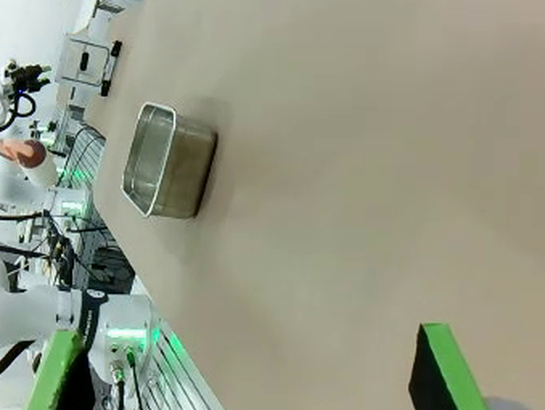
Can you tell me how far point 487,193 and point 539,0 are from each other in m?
0.111

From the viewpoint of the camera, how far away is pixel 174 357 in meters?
1.021

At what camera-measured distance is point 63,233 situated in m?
2.242

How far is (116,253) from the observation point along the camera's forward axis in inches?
90.71

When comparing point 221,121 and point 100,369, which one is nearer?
point 221,121

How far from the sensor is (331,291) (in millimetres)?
404

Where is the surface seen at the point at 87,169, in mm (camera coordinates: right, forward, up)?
(-770, 2347, 145)

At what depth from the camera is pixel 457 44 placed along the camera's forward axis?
340 mm

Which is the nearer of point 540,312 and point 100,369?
point 540,312

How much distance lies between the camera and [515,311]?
26.6cm

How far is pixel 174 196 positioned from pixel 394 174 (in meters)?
0.326

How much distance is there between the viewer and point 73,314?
1.080 metres

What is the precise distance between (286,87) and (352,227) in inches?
7.27

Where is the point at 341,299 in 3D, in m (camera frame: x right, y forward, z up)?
(0.047, 0.392, -0.065)

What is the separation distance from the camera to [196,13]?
2.744ft

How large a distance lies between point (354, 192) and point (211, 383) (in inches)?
9.89

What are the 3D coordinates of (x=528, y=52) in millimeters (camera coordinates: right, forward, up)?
(139, 288, 82)

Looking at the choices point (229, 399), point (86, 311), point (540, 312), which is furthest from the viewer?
point (86, 311)

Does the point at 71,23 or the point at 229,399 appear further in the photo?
the point at 71,23

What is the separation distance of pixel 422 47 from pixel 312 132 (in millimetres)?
130

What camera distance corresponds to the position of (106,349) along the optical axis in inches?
43.47

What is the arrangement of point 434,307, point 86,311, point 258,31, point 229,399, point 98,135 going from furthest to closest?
point 98,135 > point 86,311 > point 258,31 > point 229,399 > point 434,307

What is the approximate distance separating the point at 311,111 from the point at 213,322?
22.8 centimetres
